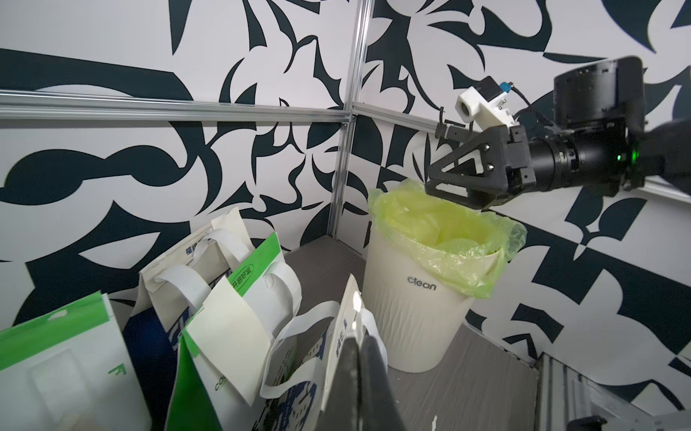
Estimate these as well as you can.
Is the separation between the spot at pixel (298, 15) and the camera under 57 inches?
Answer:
yes
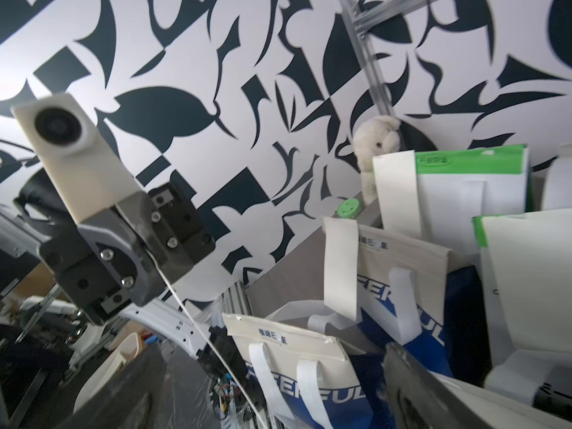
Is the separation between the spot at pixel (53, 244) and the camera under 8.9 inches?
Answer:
yes
